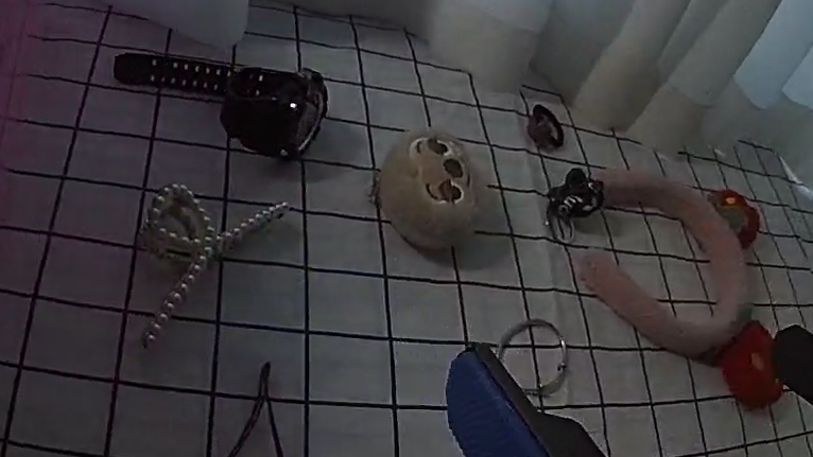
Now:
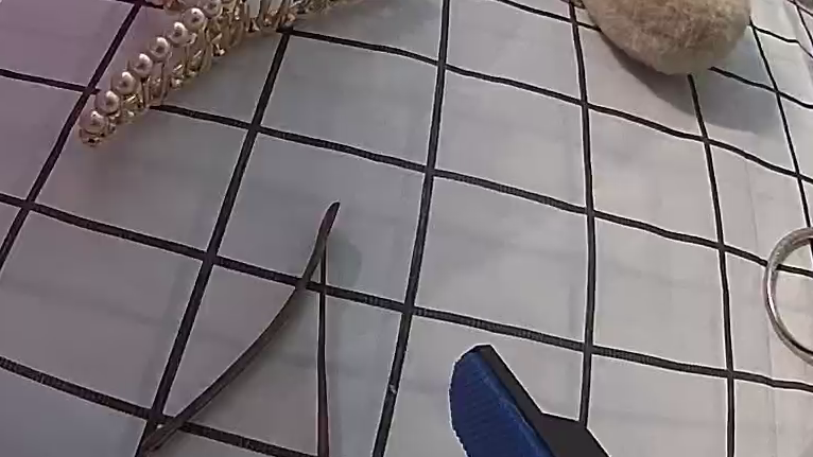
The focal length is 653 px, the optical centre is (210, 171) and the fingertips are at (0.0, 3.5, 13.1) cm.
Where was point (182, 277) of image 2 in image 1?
[202, 404]
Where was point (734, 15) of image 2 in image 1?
[473, 216]
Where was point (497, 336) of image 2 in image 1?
[352, 409]
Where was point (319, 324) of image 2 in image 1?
[269, 415]
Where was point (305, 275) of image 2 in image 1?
[259, 395]
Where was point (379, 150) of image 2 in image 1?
[279, 325]
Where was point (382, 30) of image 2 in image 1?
[271, 251]
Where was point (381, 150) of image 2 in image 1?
[280, 325]
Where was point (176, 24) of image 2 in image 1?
[182, 284]
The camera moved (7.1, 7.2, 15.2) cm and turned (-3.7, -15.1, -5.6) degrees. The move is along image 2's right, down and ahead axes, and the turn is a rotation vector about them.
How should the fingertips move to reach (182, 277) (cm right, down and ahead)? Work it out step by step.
Same point in image 1: (202, 404)
Lens distortion: small
Corrected for the turn = (202, 404) rotated by (3.7, 15.1, 5.6) degrees = (354, 370)
Parallax in x = 354 - 182 = 172 px
Pixels from centre = 354 - 210 = 144 px
Depth = (focal length * move right - pixels from centre * move ahead) / parallax = (653 * 7.1 - 144 * 15.2) / 172 = (4636.3 - 2188.8) / 172 = 2447.5 / 172 = 14.2 cm
Right of the camera = (x - centre x) * depth / focal length = (182 - 210) * 14.2 / 653 = -0.6 cm
Down from the camera = (y - centre y) * depth / focal length = (277 - 171) * 14.2 / 653 = 2.3 cm
From the fingertips = (right, down, depth) - fingertips = (-0.6, 2.3, 14.2) - (0.0, 3.5, 13.1) = (-0.6, -1.2, 1.1) cm
Between the fingers? maybe
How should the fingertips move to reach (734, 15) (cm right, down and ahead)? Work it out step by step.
Same point in image 1: (473, 216)
Lens distortion: too large to triangulate
Depth by eye ~ 15.0 cm
Right of the camera ~ 16.3 cm
Down from the camera ~ -4.9 cm
From the fingertips = (right, down, depth) - fingertips = (16.3, -4.9, 15.0) - (0.0, 3.5, 13.1) = (16.3, -8.4, 1.9) cm
Between the fingers? no
